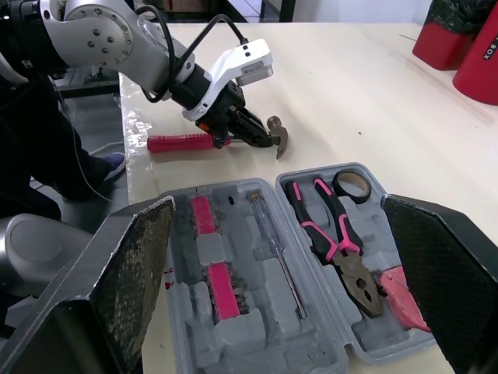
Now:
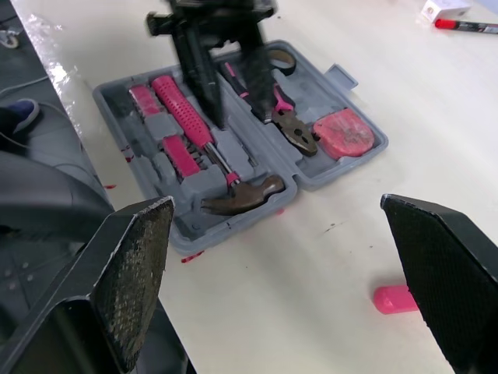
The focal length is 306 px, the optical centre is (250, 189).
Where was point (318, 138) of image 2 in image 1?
[385, 294]
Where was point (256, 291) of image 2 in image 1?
out of view
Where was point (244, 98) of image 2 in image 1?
[306, 228]
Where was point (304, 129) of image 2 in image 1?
[369, 280]
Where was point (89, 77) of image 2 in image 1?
[160, 177]
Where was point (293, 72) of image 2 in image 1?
[366, 200]
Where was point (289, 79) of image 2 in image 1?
[360, 209]
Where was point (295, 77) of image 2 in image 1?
[367, 207]
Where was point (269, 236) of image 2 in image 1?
out of view
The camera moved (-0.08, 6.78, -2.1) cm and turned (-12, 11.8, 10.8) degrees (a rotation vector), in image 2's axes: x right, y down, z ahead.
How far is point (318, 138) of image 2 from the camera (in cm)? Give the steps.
Same point in image 1: (385, 294)
Lens distortion: small
Without the rotation = (385, 294) rotated by (12, -11.8, -10.8) degrees = (321, 203)
Shift in y = 203 - 138 = 65 px
Pixels from centre = 203 - 189 = 14 px
Depth = (focal length · move down - pixels from centre · move ahead) / shift = (306 · 6.78 - 14 · (-2.1)) / 65 = (2074.68 - (-29.4)) / 65 = 2104.08 / 65 = 32.4 cm
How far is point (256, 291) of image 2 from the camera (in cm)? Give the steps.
Same point in image 1: out of view, so can't triangulate
Depth ≈ 23.5 cm
